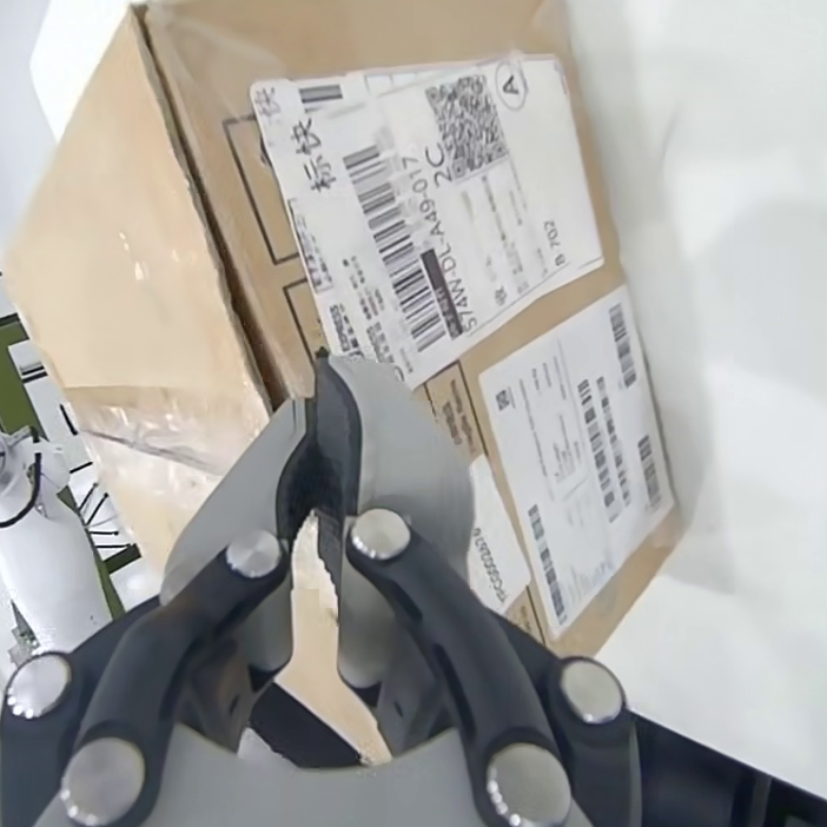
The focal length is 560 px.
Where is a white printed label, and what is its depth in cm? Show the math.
Pixel: (437, 200)
Edge pixels: (404, 70), (464, 352)
Size in the image = sqrt((464 - 404)**2 + (352 - 70)**2) = 288 px
True size ~ 8.2 cm
Distance = focal length * true size / size in the image = 560 * 8.2 / 288 = 15.9 cm
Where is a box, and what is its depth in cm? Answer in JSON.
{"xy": [239, 200], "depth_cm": 12.9}
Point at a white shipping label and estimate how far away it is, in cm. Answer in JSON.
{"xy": [569, 404], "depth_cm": 20.1}
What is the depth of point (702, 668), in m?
0.272
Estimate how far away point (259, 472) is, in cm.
10.3
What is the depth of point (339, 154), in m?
0.144
